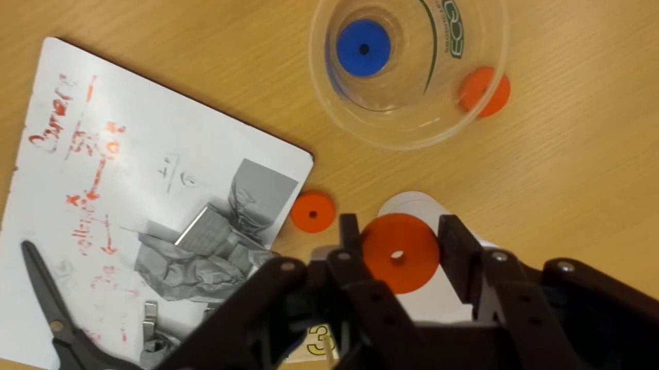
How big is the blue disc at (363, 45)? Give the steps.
Physical size ≈ 3.8 cm
Edges: (363, 19), (363, 76)
Size in the image = 76 - 19 = 57 px
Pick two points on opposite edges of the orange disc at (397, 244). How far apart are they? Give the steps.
Physical size ≈ 3.5 cm
Edges: (380, 217), (423, 285)
Size in the image = √((423 - 380)² + (285 - 217)²) = 80 px
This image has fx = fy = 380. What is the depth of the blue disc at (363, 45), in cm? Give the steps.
Distance from the camera = focal length × physical size / size in the image = 380 × 3.8 / 57 = 25.3 cm
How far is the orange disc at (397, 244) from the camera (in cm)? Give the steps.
Distance from the camera = focal length × physical size / size in the image = 380 × 3.5 / 80 = 16.6 cm
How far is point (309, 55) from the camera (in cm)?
27.2
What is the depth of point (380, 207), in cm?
32.5
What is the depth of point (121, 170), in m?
0.291
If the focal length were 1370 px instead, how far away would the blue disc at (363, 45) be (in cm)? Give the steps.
Distance from the camera = focal length × physical size / size in the image = 1370 × 3.8 / 57 = 91.3 cm
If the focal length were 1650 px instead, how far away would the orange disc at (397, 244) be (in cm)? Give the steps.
Distance from the camera = focal length × physical size / size in the image = 1650 × 3.5 / 80 = 72.2 cm
